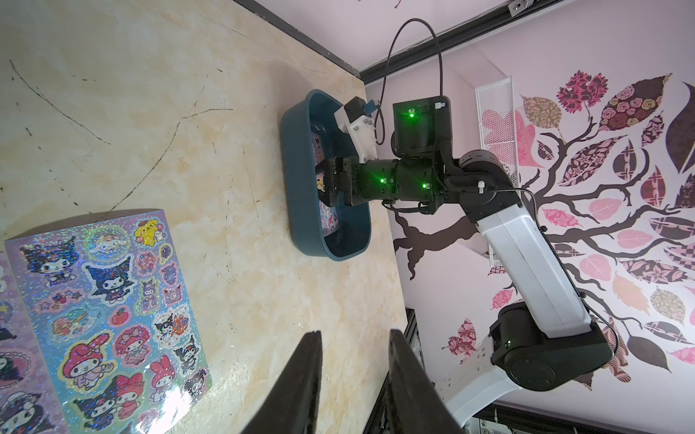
**Question:** Tell me by how much point (566, 323) is farther from the camera than point (180, 184). Round it.
**Answer:** Looks like 6 cm.

**Question:** State how much farther from the camera point (418, 148) is than point (142, 395). Round it.
**Answer:** Around 11 cm, I think.

**Question:** distance camera point (437, 149)
Round it.
**Answer:** About 30 cm.

**Question:** What's the depth to point (584, 329)? Round it.
**Answer:** Estimated at 29 cm.

